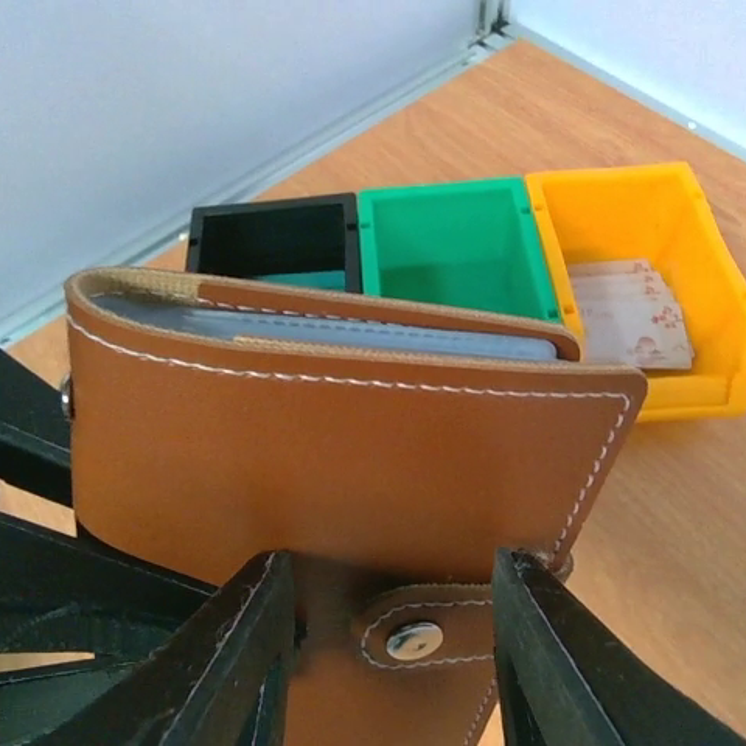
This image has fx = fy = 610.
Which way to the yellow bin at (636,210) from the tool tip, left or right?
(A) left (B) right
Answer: B
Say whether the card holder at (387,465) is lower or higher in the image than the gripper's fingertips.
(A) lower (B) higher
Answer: B
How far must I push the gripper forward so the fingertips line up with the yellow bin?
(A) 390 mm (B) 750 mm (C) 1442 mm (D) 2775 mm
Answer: A
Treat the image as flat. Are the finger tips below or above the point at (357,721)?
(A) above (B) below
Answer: A
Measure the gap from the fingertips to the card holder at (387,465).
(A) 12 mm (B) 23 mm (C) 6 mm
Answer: B
